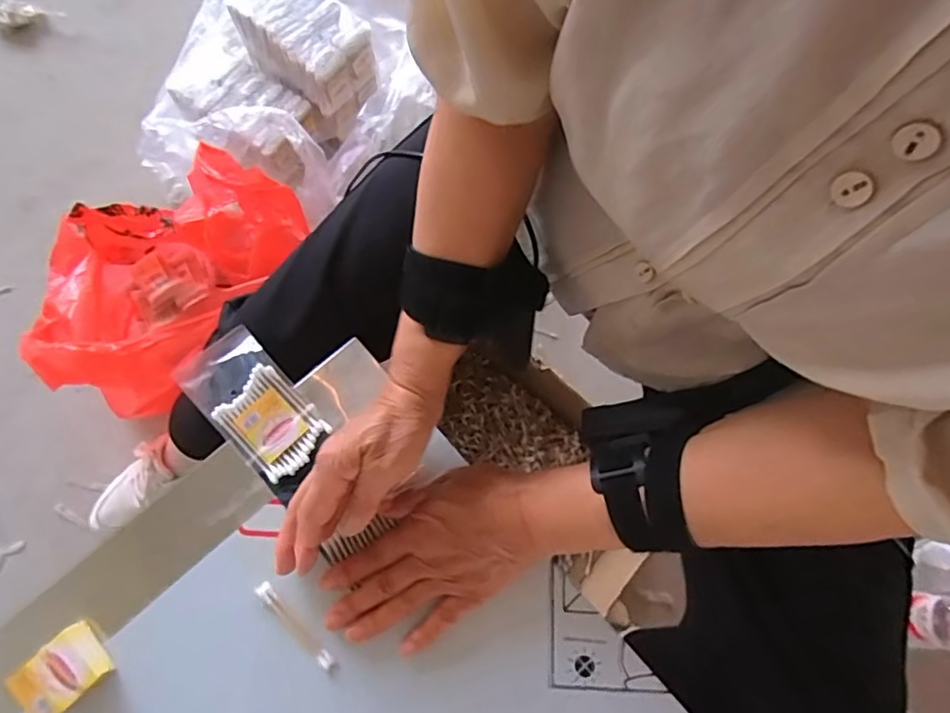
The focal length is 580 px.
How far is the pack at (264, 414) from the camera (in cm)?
45.2
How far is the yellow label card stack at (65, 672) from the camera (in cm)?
38.9
